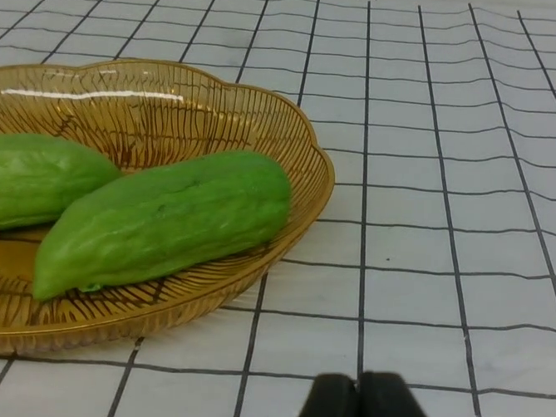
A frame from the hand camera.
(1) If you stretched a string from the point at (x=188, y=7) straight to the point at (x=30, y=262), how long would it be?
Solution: 0.387 m
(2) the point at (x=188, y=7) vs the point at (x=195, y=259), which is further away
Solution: The point at (x=188, y=7)
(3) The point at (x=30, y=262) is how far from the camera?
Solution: 0.380 m
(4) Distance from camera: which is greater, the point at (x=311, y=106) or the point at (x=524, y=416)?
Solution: The point at (x=311, y=106)
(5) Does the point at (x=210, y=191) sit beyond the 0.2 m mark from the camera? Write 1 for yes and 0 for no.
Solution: 1
